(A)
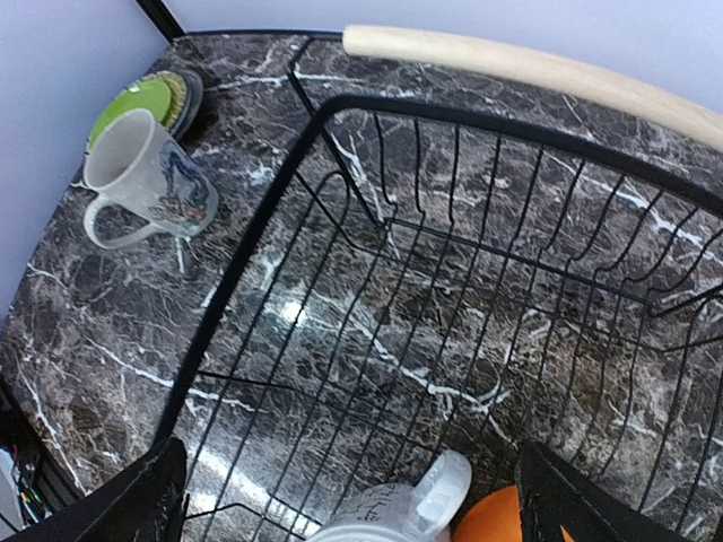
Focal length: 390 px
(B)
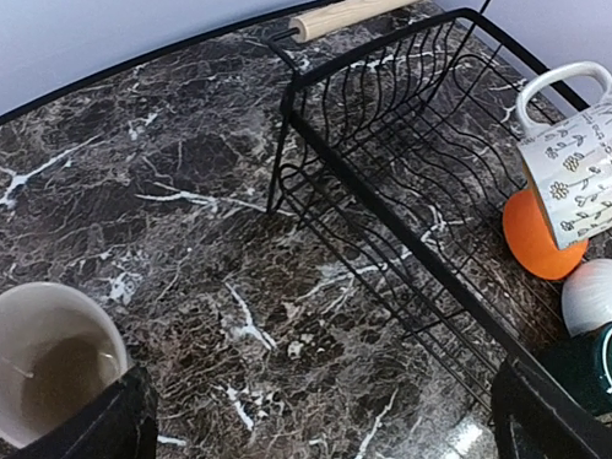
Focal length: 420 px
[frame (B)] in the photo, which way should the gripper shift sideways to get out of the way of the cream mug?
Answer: Left.
